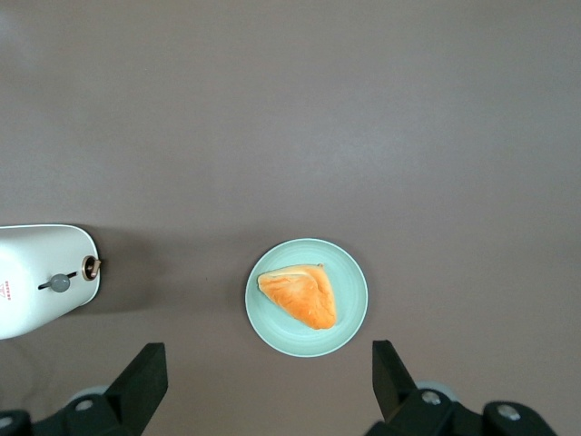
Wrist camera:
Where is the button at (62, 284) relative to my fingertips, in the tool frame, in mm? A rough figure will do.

296 mm left; 71 mm down; 290 mm forward.

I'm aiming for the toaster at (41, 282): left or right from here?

Left.

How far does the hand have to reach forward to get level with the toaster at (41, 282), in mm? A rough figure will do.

Approx. 276 mm.

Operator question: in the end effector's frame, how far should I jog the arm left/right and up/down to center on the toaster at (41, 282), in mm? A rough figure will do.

312 mm left; 64 mm down.

